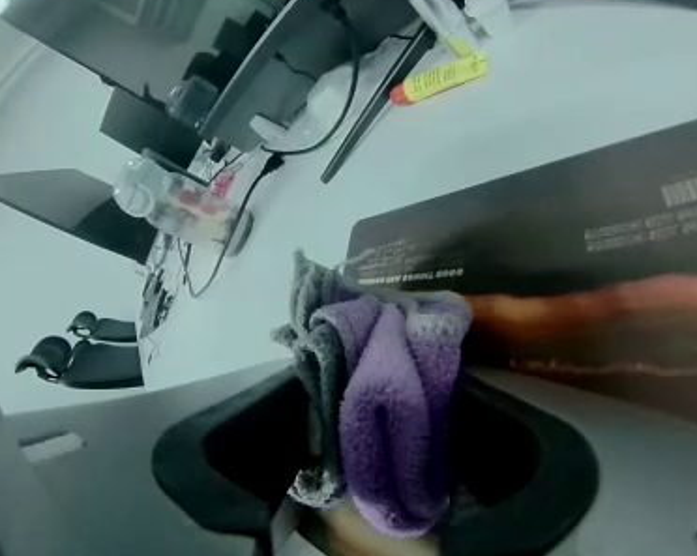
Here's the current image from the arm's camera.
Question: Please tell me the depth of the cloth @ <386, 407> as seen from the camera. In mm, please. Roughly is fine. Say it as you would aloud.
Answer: seventy-six millimetres

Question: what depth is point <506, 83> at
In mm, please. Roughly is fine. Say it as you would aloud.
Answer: one hundred twenty-nine millimetres

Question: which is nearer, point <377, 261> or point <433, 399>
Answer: point <433, 399>

